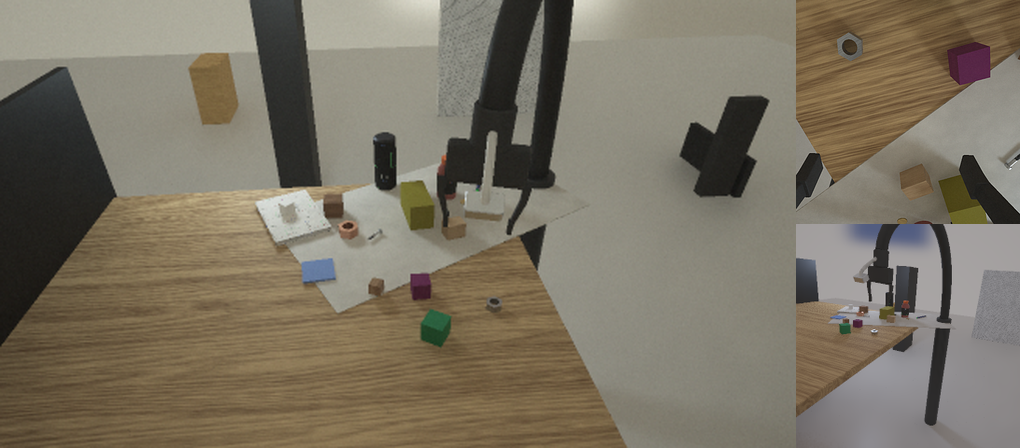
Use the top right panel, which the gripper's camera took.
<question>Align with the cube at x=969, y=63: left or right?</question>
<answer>Right.</answer>
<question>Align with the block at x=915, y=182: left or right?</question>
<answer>Right.</answer>
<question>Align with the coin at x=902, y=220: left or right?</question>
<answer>Right.</answer>
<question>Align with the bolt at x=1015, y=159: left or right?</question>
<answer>Right.</answer>
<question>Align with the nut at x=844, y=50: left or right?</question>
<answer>Left.</answer>
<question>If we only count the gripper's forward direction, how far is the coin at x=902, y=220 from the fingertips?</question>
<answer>0.12 meters.</answer>
